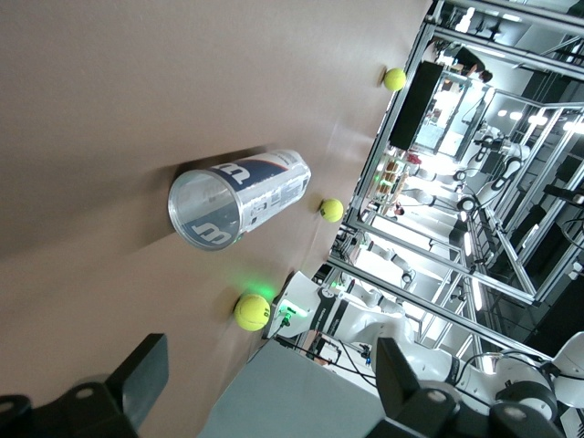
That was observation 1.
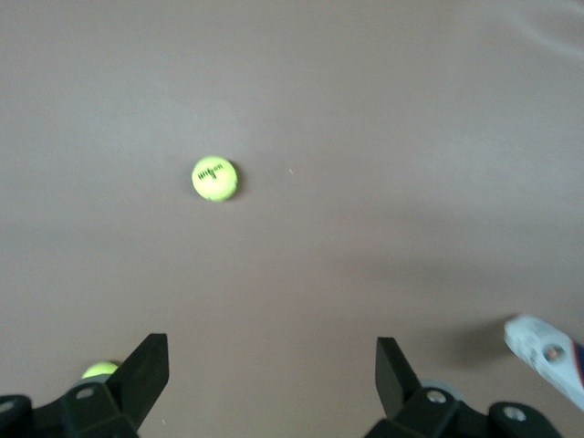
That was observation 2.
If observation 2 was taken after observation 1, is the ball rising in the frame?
yes
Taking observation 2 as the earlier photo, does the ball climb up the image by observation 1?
no
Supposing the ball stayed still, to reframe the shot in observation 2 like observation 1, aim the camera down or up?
up
